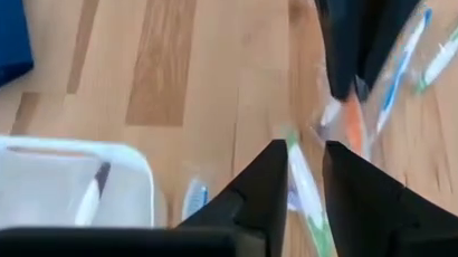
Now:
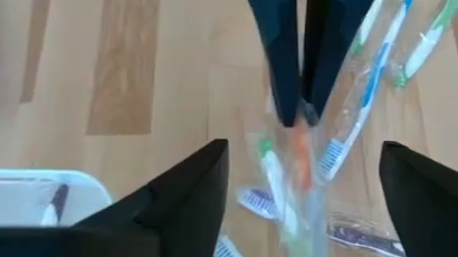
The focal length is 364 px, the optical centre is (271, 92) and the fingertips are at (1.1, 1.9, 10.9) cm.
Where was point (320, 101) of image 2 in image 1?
[370, 80]
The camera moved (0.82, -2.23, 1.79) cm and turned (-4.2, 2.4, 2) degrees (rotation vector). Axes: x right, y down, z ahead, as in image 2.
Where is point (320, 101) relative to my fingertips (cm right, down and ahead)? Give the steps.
Match in image 1: (370, 80)
Lens distortion: small
Without the rotation = (370, 80) rotated by (4.2, -2.4, -2) degrees = (353, 50)
Disparity in y = 50 − 101 = -51 px
Pixels from centre = 50 − 92 = -42 px
Depth = (focal length × move down − pixels from centre × move ahead) ÷ disparity = (364 × (-2.23) − (-42) × 1.79) ÷ (-51) = (-811.72 − (-75.18)) ÷ (-51) = -736.54 ÷ (-51) = 14.4 cm
Right of the camera = (x − centre x) × depth ÷ focal length = (320 − 271) × 14.4 ÷ 364 = 1.9 cm
Down from the camera = (y − centre y) × depth ÷ focal length = (101 − 92) × 14.4 ÷ 364 = 0.4 cm
Offset = (right, down, depth) − fingertips = (1.9, 0.4, 14.4) − (1.1, 1.9, 10.9) = (0.8, -1.5, 3.5) cm
Between the fingers? no
